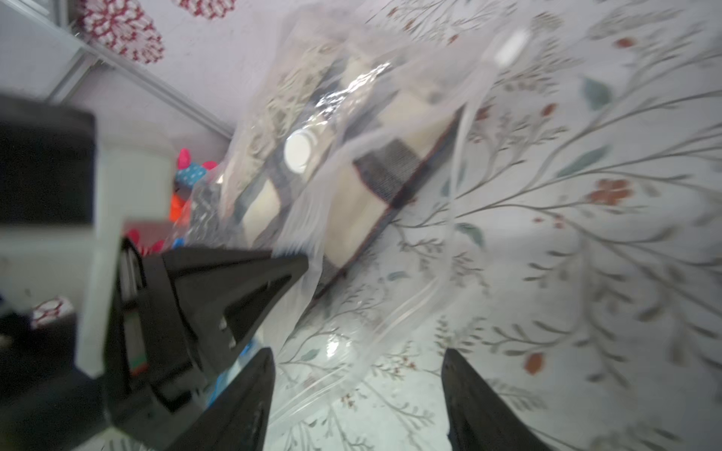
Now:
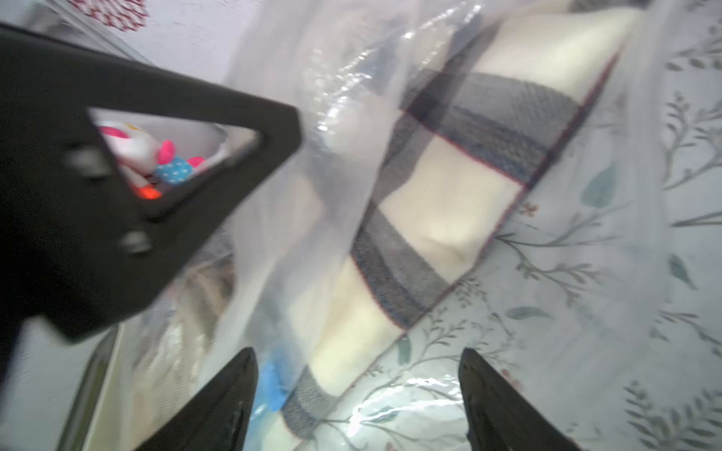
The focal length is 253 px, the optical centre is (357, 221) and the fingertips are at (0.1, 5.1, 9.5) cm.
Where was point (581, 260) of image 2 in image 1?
[433, 236]
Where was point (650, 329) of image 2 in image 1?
[457, 281]
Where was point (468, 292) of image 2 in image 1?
[369, 264]
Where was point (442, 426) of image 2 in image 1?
[341, 358]
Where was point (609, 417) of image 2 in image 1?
[425, 340]
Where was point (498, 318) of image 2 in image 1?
[382, 281]
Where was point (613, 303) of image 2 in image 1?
[442, 265]
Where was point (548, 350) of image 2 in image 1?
[404, 300]
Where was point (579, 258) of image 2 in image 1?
[432, 234]
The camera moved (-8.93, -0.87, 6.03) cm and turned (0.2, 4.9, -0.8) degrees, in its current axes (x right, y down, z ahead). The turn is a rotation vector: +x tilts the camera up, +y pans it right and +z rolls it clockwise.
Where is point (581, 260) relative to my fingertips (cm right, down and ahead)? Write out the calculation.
Match in image 1: (433, 236)
Lens distortion: small
Corrected for the turn = (433, 236) rotated by (-0.2, -4.9, 0.8) degrees = (410, 237)
Shift in x = 410 - 581 = -171 px
Pixels from centre = 410 - 357 = 53 px
Depth = (focal length × move right - pixels from centre × move ahead) / shift = (253 × (-8.93) - 53 × 6.03) / (-171) = (-2259.29 - 319.59) / (-171) = -2578.88 / (-171) = 15.1 cm
Right of the camera = (x - centre x) × depth / focal length = (581 - 357) × 15.1 / 253 = 13.4 cm
Down from the camera = (y - centre y) × depth / focal length = (260 - 221) × 15.1 / 253 = 2.3 cm
From the fingertips = (right, down, depth) - fingertips = (13.4, 2.3, 15.1) - (0.1, 5.1, 9.5) = (13.3, -2.8, 5.6) cm
Would closing now pinch that exact spot? no
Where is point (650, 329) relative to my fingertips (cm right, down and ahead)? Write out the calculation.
Match in image 1: (457, 281)
Lens distortion: small
Corrected for the turn = (457, 281) rotated by (-0.2, -4.9, 0.8) degrees = (432, 281)
Shift in x = 432 - 650 = -218 px
Pixels from centre = 432 - 357 = 75 px
Depth = (focal length × move right - pixels from centre × move ahead) / shift = (253 × (-8.93) - 75 × 6.03) / (-218) = (-2259.29 - 452.25) / (-218) = -2711.54 / (-218) = 12.4 cm
Right of the camera ≈ 14.4 cm
Down from the camera ≈ 4.9 cm
From the fingertips = (right, down, depth) - fingertips = (14.4, 4.9, 12.4) - (0.1, 5.1, 9.5) = (14.3, -0.2, 2.9) cm
Would closing now pinch that exact spot? no
